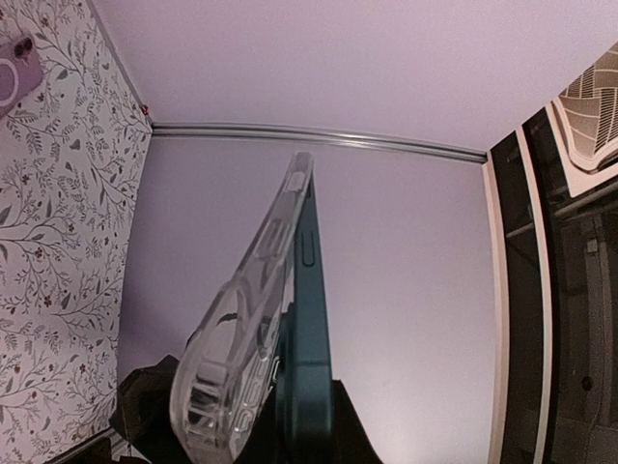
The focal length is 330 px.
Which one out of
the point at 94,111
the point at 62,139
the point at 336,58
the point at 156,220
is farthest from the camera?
the point at 156,220

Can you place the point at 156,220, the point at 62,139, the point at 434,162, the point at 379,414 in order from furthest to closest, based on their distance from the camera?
the point at 434,162 → the point at 156,220 → the point at 379,414 → the point at 62,139

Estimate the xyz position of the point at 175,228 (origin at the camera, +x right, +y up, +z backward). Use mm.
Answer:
(-309, -3, -738)

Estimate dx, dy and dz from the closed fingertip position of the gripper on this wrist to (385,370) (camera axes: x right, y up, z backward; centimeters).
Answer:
(18.5, -28.0, -60.7)

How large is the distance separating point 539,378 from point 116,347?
8.948 ft

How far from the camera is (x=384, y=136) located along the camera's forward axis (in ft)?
2.77

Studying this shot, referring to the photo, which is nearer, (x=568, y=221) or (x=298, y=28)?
(x=298, y=28)

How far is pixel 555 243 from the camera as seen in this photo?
1.81 metres

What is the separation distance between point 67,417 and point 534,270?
275.2 cm

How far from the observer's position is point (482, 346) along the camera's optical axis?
738mm

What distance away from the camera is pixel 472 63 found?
53.7 centimetres

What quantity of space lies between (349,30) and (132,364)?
817 millimetres

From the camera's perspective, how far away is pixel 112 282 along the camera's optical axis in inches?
23.41

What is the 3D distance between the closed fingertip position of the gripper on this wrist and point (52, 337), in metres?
0.49

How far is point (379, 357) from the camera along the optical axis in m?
0.71

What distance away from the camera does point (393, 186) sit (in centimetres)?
83.3

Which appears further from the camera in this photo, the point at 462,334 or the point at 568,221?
the point at 568,221

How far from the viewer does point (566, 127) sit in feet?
5.08

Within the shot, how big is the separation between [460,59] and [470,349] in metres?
0.68

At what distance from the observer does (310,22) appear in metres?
0.49

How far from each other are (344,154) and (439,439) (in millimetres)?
779

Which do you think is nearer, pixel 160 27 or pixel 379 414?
pixel 160 27

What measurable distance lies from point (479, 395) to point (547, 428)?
1.48 metres

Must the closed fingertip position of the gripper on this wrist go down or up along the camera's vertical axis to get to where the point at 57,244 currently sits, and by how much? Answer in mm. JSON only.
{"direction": "up", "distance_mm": 27}

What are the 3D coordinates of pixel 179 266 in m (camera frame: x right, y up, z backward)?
(-0.291, -0.089, -0.714)

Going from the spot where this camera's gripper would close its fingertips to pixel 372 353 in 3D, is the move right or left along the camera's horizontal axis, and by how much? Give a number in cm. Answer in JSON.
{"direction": "right", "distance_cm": 15.2}

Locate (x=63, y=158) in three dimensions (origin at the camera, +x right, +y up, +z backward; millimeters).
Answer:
(-371, 106, -402)
